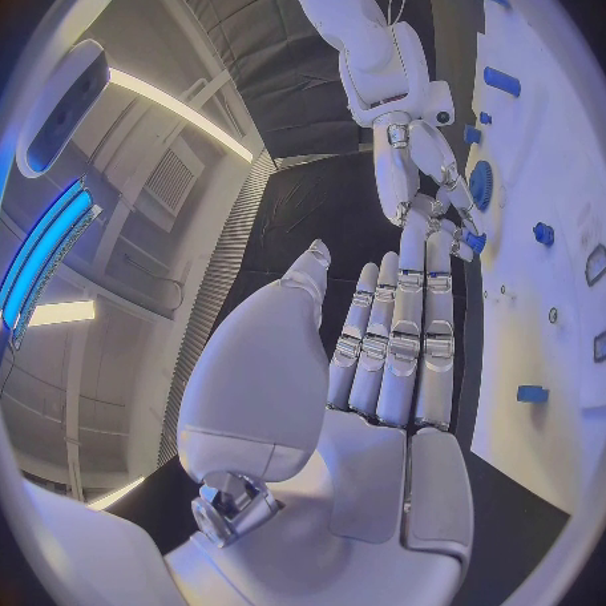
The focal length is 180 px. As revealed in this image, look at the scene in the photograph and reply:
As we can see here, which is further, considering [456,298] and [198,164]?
[198,164]

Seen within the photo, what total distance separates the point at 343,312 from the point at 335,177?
0.74m

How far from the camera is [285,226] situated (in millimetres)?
1116

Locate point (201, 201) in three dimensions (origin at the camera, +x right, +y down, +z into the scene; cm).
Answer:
(-113.7, -90.4, 170.6)

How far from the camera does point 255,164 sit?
5.791 ft

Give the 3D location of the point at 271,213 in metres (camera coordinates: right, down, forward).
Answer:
(-0.228, -0.517, 1.224)

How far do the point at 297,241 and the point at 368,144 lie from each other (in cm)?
77.8

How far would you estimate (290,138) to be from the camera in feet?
3.63

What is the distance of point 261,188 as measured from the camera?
1.52m

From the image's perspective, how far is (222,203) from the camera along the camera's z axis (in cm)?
170.7

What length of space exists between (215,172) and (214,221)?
1.982 feet

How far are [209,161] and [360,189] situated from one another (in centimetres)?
190.4

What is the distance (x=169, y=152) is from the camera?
1.31 meters

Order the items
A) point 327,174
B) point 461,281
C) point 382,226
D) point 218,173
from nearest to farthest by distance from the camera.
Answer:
point 461,281 → point 382,226 → point 327,174 → point 218,173

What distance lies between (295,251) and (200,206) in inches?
56.19

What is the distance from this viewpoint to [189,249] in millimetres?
1612

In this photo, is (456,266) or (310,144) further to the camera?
(310,144)

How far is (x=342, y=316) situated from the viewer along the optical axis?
0.77 metres

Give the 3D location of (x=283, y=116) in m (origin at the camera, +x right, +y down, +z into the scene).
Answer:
(-0.141, -1.011, 0.966)

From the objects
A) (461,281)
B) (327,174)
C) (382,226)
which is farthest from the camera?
(327,174)

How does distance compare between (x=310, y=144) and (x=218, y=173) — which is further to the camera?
(x=218, y=173)

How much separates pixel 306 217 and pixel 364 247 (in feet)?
1.37

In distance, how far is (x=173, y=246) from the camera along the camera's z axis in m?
1.58
